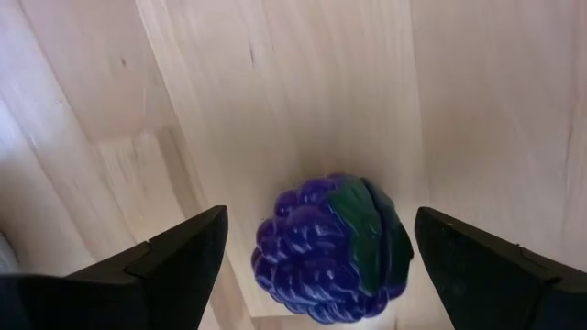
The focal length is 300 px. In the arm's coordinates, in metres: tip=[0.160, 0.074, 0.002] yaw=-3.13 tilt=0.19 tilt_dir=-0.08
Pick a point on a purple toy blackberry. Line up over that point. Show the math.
Purple toy blackberry: at (331, 247)
Where the gripper would land: (323, 219)
Offset right in the picture ≈ 0.004 m
Offset up in the picture ≈ 0.006 m (as if seen from straight overhead; perspective puts the point's pixel below the landing spot)
Picture right, in the arm's axes = (cos(yaw), sin(yaw)) = (cos(-3.13), sin(-3.13)) = (-1.000, -0.012)
Picture up, in the arm's axes = (-sin(yaw), cos(yaw)) = (0.012, -1.000)
Move = offset right × picture right + offset up × picture up = 0.004 × (-1.000, -0.012) + 0.006 × (0.012, -1.000) = (-0.004, -0.006) m
Goal = tip + move = (0.160, 0.074) + (-0.004, -0.006) = (0.156, 0.068) m
Length of the move = √((-0.004)² + (-0.006)²) = 0.007 m
Lined up before moving (within 0.02 m)? 0.007 < 0.02, so yes
